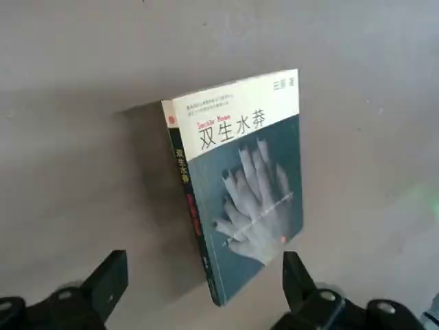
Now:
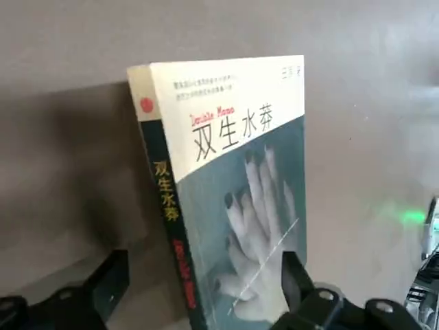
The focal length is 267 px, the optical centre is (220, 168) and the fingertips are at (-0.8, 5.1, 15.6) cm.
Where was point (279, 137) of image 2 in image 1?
[272, 132]
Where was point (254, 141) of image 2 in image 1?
[247, 135]
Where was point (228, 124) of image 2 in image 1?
[225, 126]
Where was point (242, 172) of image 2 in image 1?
[237, 157]
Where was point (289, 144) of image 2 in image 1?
[283, 136]
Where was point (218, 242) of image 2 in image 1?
[216, 198]
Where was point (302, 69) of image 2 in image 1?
[295, 79]
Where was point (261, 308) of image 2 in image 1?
[251, 249]
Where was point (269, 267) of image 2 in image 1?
[261, 224]
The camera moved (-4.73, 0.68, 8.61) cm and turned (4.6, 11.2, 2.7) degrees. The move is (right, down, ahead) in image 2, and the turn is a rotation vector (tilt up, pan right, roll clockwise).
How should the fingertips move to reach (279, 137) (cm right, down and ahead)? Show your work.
Match in image 1: (272, 132)
Lens distortion: small
Corrected for the turn = (272, 132) rotated by (-4.6, -11.2, -2.7) degrees = (218, 153)
Disparity in x = 218 - 279 = -61 px
Pixels from centre = 218 - 220 = -2 px
Depth = (focal length * move right - pixels from centre * move ahead) / disparity = (267 * (-4.73) - (-2) * 8.61) / (-61) = (-1262.91 - (-17.22)) / (-61) = -1245.69 / (-61) = 20.4 cm
Right of the camera = (x - centre x) * depth / focal length = (279 - 220) * 20.4 / 267 = 4.5 cm
Down from the camera = (y - centre y) * depth / focal length = (137 - 168) * 20.4 / 267 = -2.4 cm
From the fingertips = (right, down, depth) - fingertips = (4.5, -2.4, 20.4) - (-0.8, 5.1, 15.6) = (5.3, -7.5, 4.8) cm
Between the fingers? no
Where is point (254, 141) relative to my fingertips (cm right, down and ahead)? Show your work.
Match in image 1: (247, 135)
Lens distortion: small
Corrected for the turn = (247, 135) rotated by (-4.6, -11.2, -2.7) degrees = (194, 157)
Disparity in x = 194 - 254 = -60 px
Pixels from centre = 194 - 220 = -26 px
Depth = (focal length * move right - pixels from centre * move ahead) / disparity = (267 * (-4.73) - (-26) * 8.61) / (-60) = (-1262.91 - (-223.86)) / (-60) = -1039.05 / (-60) = 17.3 cm
Right of the camera = (x - centre x) * depth / focal length = (254 - 220) * 17.3 / 267 = 2.2 cm
Down from the camera = (y - centre y) * depth / focal length = (141 - 168) * 17.3 / 267 = -1.7 cm
From the fingertips = (right, down, depth) - fingertips = (2.2, -1.7, 17.3) - (-0.8, 5.1, 15.6) = (3.0, -6.8, 1.7) cm
Between the fingers? no
